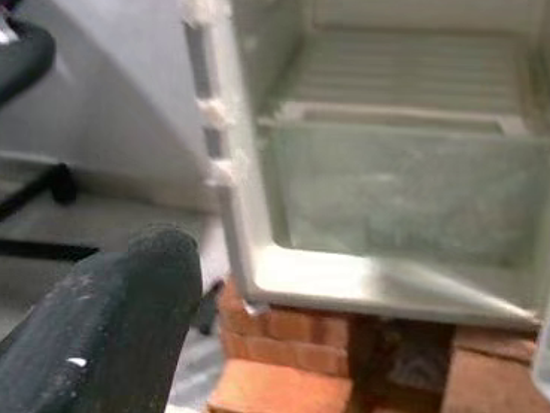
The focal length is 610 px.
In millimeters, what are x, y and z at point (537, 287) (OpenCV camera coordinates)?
(351, 108, 771)

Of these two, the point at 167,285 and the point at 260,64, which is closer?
the point at 167,285

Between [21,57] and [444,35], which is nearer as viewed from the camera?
[444,35]

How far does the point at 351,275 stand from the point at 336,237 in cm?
5.9

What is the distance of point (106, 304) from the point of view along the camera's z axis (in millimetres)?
71

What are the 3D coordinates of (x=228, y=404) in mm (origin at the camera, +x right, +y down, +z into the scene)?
(-67, 297, 909)

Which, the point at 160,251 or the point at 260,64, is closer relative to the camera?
the point at 160,251

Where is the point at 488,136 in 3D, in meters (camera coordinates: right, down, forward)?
(0.259, -0.086, 0.713)

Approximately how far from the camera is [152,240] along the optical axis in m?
0.092

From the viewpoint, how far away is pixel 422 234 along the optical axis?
83.9cm

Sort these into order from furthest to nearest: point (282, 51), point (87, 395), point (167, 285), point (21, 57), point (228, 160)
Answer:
point (21, 57) → point (282, 51) → point (228, 160) → point (167, 285) → point (87, 395)

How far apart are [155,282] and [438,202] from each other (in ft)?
2.488

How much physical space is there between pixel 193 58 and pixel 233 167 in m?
0.140

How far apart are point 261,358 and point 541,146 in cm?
52.6

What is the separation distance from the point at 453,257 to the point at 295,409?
32.3 cm

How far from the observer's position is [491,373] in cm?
75.6

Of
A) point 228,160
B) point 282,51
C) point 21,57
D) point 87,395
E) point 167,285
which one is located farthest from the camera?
point 21,57

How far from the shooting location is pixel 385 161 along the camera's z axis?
0.784 metres

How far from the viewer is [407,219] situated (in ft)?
2.728

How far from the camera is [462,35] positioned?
2.871 feet

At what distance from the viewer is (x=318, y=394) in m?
0.900

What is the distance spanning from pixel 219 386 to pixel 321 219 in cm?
30.8

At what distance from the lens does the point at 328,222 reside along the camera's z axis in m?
0.864
